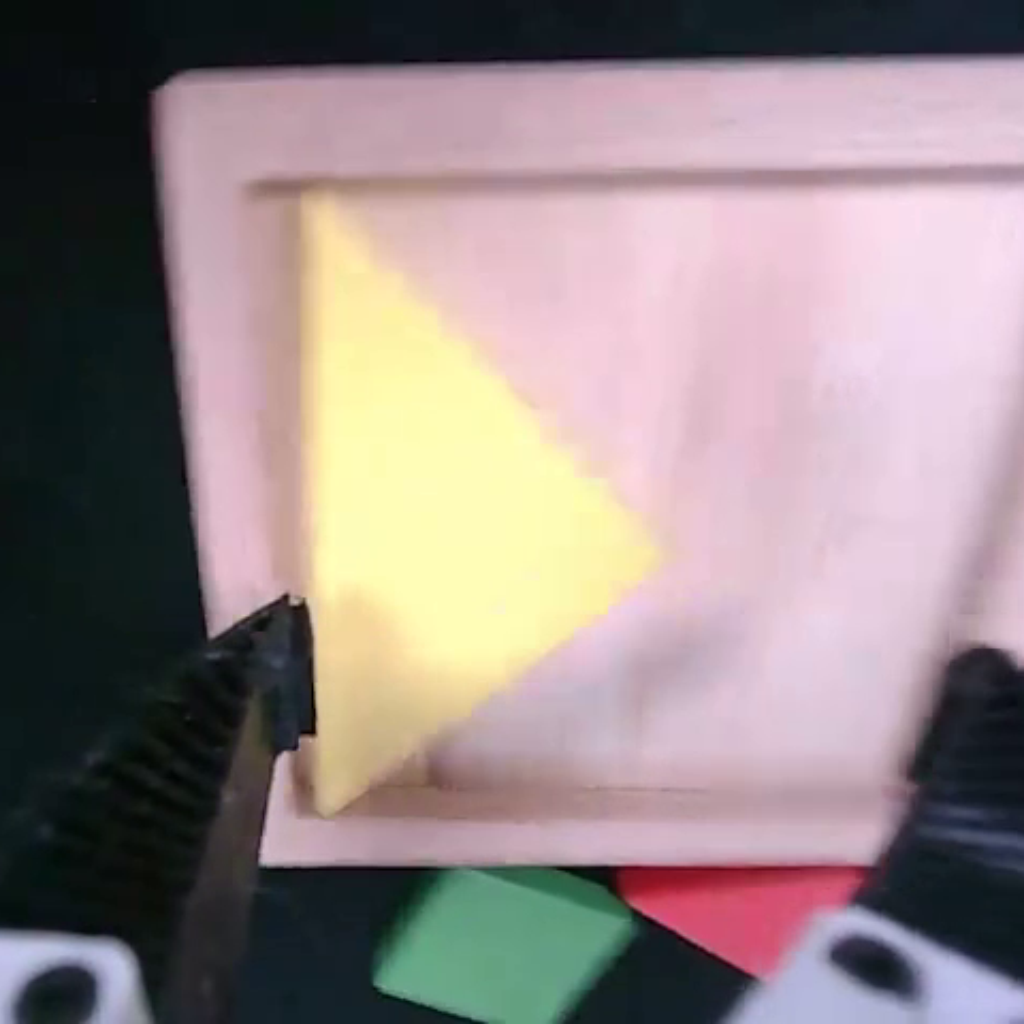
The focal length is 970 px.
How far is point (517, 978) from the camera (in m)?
0.180
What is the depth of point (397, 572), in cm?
13.7
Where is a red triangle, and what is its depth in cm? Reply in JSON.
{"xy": [737, 907], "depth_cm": 17.3}
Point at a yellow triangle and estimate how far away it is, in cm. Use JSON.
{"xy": [427, 577], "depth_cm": 13.8}
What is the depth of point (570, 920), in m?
0.173
